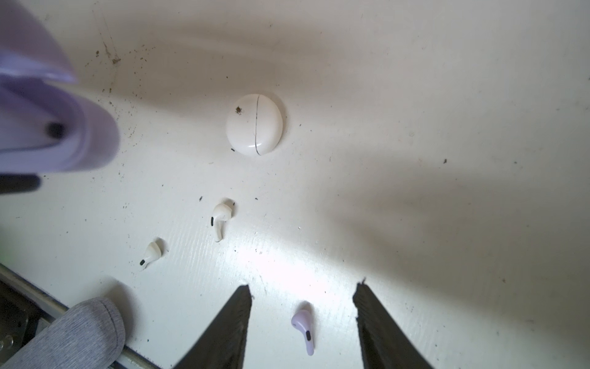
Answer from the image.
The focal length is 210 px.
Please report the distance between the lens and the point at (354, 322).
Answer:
16.1 cm
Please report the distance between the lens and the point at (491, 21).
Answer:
15.3 cm
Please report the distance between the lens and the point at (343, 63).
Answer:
17.6 cm
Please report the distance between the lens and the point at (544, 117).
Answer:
14.2 cm
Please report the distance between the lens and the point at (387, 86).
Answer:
16.6 cm
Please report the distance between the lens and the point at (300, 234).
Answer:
17.5 cm
